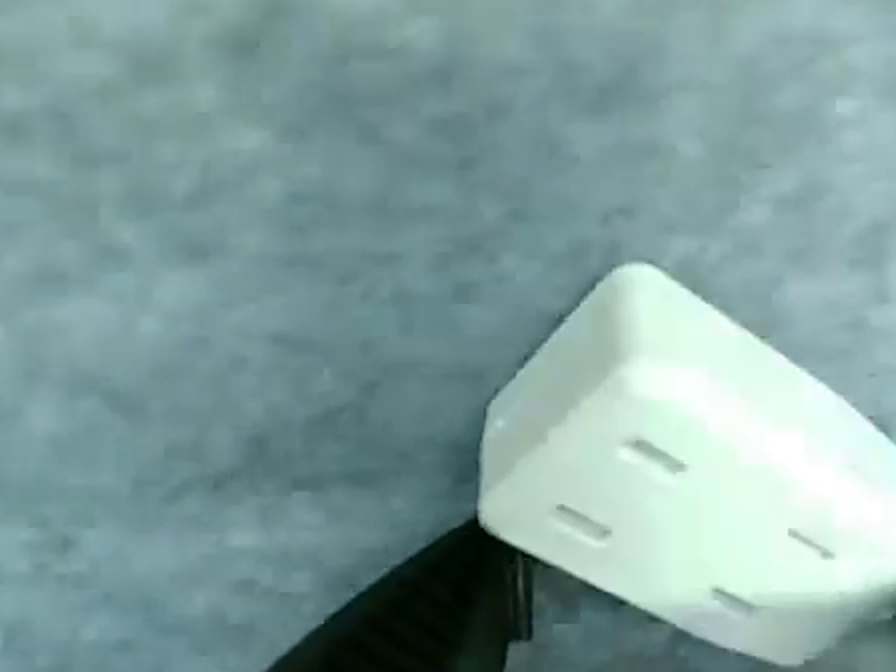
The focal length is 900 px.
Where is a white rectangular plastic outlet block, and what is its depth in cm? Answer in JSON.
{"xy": [667, 461], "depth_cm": 10.1}
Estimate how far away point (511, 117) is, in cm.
9.6
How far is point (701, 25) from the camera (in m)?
0.092
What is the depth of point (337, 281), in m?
0.105
